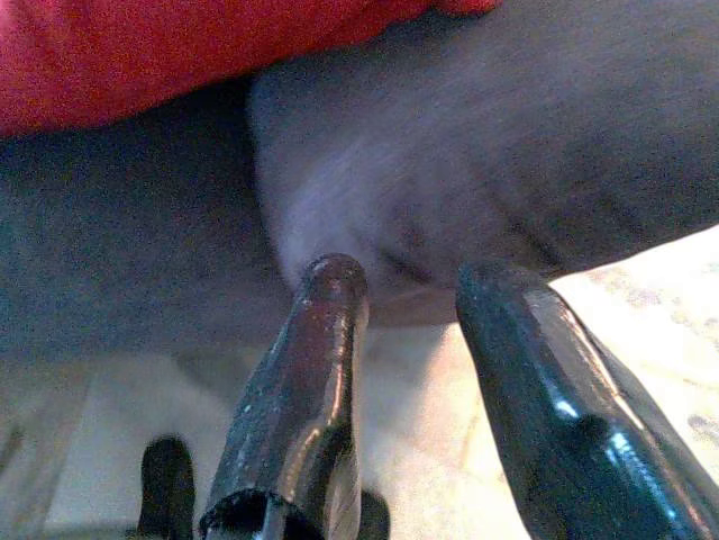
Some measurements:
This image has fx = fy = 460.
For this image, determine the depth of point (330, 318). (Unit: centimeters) 7.1 cm
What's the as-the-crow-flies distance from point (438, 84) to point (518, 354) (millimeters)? 127 mm
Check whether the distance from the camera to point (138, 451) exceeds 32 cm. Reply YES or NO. YES
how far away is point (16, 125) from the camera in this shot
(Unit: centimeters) 22.6 cm
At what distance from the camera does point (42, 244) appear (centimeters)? 29.8 cm
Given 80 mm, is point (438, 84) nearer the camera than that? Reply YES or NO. NO
